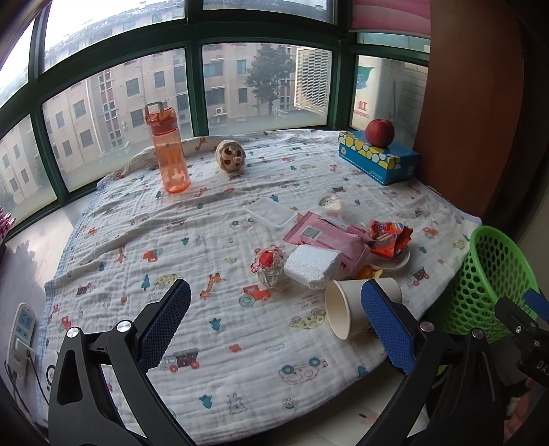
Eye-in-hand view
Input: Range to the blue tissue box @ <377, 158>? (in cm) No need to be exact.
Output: 50
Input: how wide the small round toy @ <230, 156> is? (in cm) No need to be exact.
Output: 9
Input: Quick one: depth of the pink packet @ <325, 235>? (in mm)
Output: 316
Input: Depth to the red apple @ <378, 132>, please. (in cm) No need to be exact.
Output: 49
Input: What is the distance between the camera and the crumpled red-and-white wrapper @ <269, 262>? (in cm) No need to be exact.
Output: 28
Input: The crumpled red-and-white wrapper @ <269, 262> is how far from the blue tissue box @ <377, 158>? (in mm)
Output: 420
